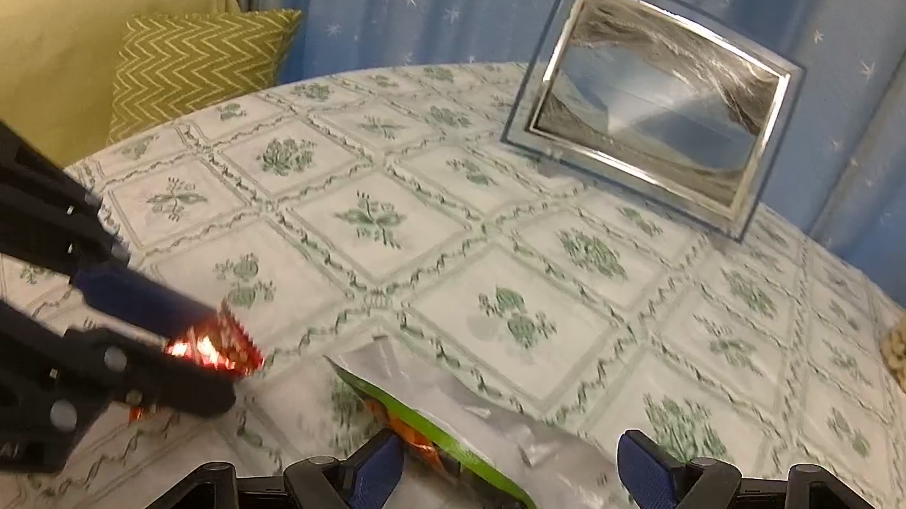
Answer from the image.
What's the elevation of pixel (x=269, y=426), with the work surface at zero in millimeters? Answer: Roughly 0 millimeters.
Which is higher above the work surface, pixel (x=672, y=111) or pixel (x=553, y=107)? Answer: Pixel (x=672, y=111).
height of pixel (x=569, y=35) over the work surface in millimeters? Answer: Roughly 107 millimeters.
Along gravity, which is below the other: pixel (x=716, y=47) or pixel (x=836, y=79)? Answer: Pixel (x=716, y=47).
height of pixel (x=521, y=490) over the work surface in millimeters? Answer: Roughly 15 millimeters.
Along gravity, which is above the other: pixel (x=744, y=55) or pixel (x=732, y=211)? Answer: Pixel (x=744, y=55).
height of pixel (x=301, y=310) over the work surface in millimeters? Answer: Roughly 0 millimeters.
